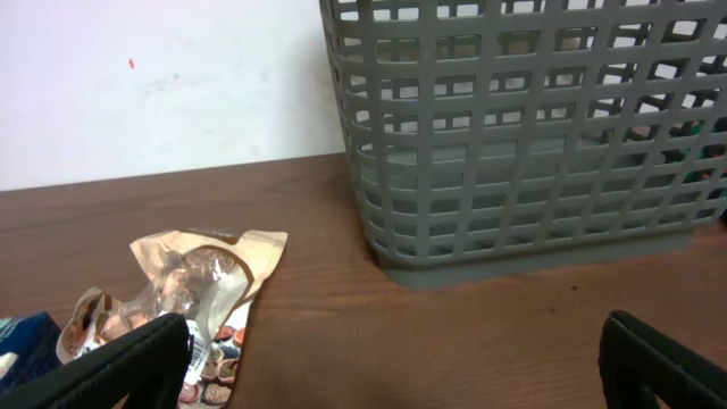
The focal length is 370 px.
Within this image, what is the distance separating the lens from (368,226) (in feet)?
1.058

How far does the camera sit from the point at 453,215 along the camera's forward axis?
28.8 cm

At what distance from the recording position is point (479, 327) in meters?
0.302

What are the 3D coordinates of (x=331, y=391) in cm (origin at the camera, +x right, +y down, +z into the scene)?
(-2.4, 13.2, 26.0)

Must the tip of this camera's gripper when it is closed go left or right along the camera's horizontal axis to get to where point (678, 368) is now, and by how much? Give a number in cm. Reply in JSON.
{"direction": "right", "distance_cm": 5.6}

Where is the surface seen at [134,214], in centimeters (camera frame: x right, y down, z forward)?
(-30.9, 1.2, 49.0)

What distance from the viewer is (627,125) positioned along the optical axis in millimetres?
257

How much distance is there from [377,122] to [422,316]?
0.171 meters

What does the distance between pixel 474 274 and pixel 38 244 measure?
50.3 cm

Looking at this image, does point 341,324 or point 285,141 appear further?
point 285,141

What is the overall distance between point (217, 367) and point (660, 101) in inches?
14.68

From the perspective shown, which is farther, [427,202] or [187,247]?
[187,247]

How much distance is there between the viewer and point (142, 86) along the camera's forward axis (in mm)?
528

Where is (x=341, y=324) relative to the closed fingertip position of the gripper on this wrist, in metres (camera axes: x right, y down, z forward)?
(-0.020, 0.067, 0.217)

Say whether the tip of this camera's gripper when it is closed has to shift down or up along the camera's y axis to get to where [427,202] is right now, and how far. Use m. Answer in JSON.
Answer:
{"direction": "up", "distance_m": 0.035}

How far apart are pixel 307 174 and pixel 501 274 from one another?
32.8cm

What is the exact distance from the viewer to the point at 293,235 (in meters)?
0.427

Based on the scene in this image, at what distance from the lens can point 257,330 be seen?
311 millimetres

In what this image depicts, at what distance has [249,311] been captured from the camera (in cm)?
32.8

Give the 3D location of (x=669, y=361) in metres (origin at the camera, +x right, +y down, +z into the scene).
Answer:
(0.055, 0.028, 0.066)

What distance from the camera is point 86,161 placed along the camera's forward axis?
572mm

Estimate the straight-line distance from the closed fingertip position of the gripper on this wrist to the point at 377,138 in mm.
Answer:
174

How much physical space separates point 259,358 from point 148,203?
13.24 inches

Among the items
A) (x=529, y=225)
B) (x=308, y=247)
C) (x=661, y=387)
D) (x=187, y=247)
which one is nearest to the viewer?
(x=661, y=387)

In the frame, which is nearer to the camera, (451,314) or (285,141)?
(451,314)

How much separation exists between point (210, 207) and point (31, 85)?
1.008 feet

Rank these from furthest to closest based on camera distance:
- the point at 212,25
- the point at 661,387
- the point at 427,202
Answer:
the point at 212,25, the point at 427,202, the point at 661,387
